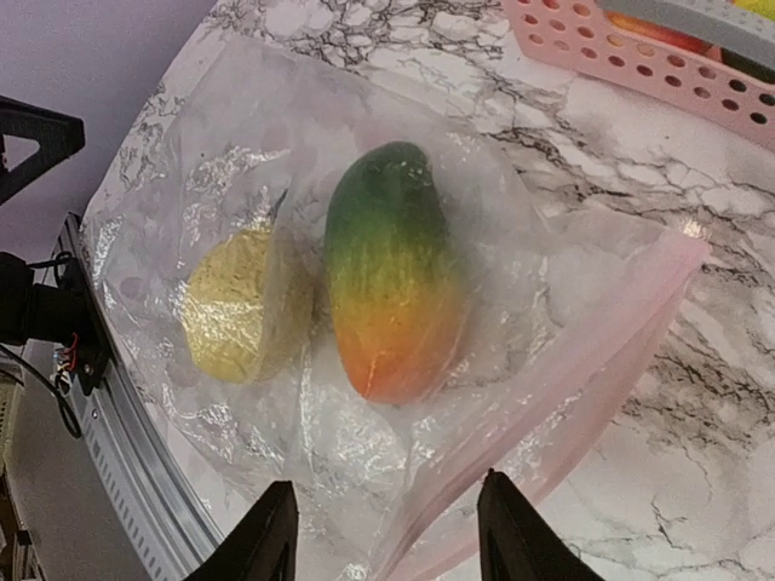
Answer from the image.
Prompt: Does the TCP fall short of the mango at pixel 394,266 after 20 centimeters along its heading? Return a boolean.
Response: False

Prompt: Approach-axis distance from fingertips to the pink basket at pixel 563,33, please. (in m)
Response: Still 0.136 meters.

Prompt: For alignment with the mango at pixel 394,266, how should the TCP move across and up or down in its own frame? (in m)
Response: Aligning the claw with the mango at pixel 394,266 in the tool frame takes 0.004 meters right and 0.023 meters up.

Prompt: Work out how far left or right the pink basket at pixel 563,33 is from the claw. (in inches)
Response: Roughly 3.4 inches right for the pink basket at pixel 563,33.

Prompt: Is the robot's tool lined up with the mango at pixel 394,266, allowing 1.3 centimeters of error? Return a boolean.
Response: False

